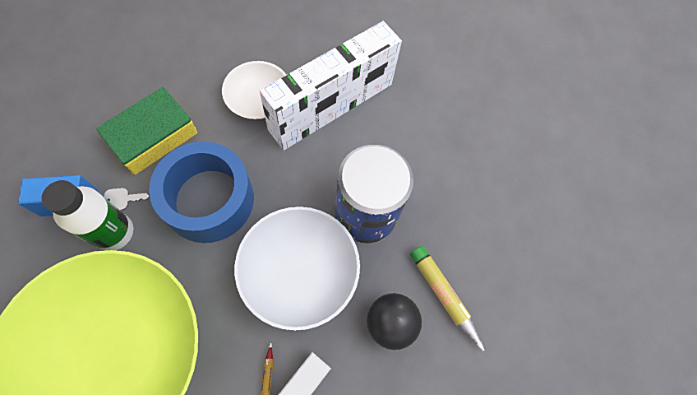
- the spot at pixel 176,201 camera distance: 21.0 in
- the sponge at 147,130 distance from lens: 20.7 in
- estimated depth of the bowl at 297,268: 20.0 in
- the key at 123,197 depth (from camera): 20.8 in
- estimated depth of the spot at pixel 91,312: 18.8 in
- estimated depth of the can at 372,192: 17.0 in
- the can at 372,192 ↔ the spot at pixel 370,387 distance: 8.1 in
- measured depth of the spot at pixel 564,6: 26.7 in
